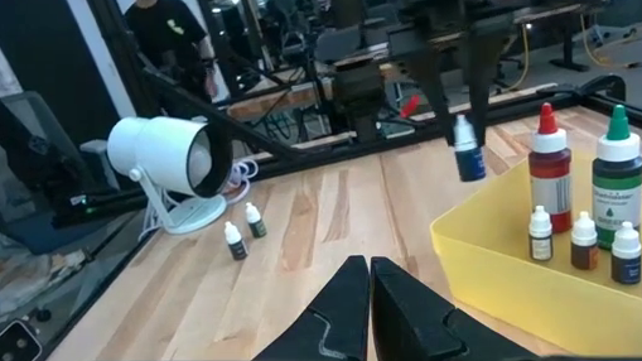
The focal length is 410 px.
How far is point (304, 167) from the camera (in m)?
0.753
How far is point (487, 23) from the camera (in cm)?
26.4
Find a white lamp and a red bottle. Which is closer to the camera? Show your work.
White lamp: at (159, 154), depth ~ 55.4 cm
Red bottle: at (549, 158), depth ~ 35.5 cm
Comparison: 35.5 < 55.4
Answer: red bottle
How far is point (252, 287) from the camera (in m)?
0.439
